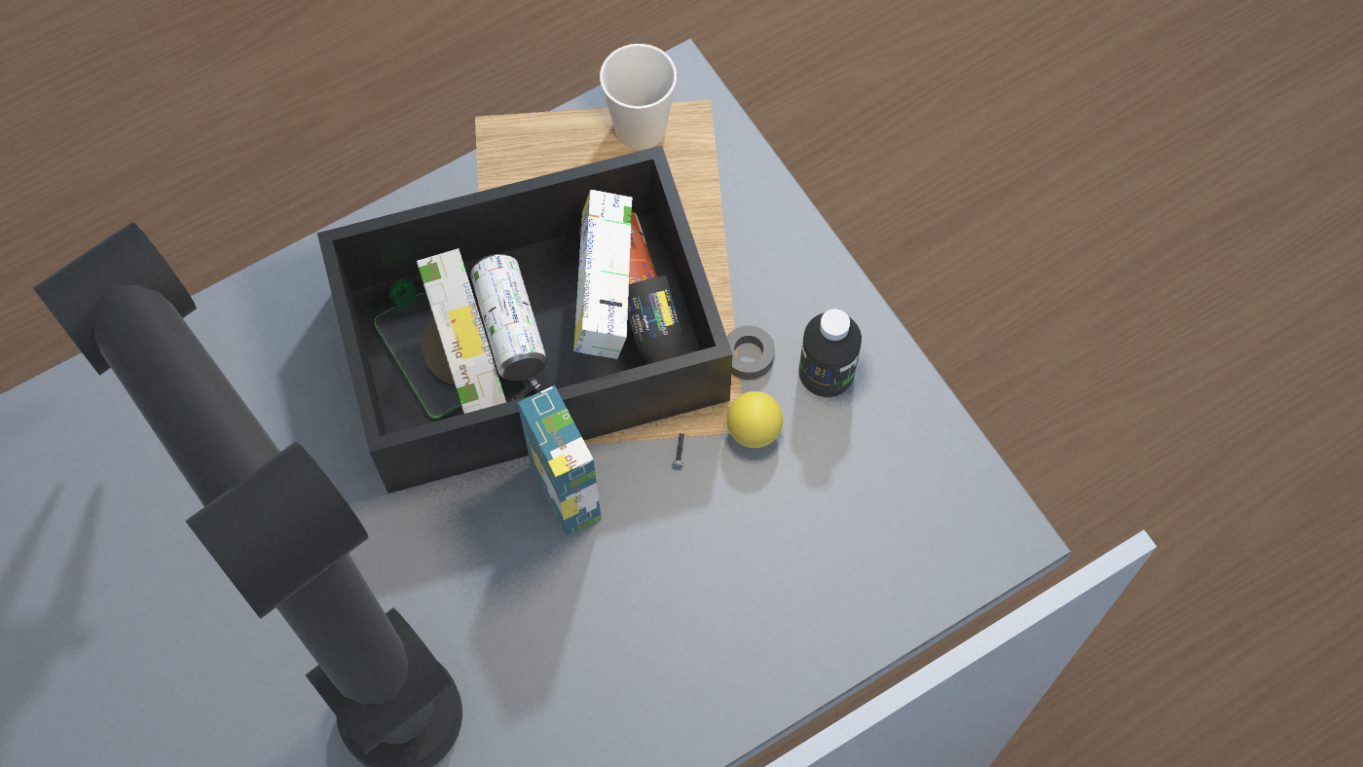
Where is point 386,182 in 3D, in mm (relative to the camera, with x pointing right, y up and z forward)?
(-518, 352, 3082)

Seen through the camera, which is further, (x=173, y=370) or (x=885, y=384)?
(x=885, y=384)

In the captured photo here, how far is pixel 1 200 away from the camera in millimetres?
3070

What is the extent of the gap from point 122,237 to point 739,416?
65.6 centimetres

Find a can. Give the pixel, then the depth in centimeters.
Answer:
[508, 317], 185.8 centimeters

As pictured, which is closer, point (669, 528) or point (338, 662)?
point (338, 662)

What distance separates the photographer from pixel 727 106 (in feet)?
6.772

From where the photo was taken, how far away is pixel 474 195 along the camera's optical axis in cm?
187.8

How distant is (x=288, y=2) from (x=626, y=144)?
1432 mm

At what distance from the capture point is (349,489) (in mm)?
1871

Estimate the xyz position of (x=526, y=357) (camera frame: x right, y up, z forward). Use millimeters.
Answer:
(-162, 27, 1840)

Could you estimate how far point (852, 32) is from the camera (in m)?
3.207

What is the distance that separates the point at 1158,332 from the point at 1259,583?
45.4 cm

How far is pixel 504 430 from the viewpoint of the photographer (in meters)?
1.808

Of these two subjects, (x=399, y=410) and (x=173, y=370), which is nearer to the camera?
(x=173, y=370)

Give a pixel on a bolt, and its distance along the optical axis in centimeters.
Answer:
(529, 388), 190.1 centimeters

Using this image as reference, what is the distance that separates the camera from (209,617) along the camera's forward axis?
181.4cm

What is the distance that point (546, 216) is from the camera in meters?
1.941

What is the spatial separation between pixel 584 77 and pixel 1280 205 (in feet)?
4.087
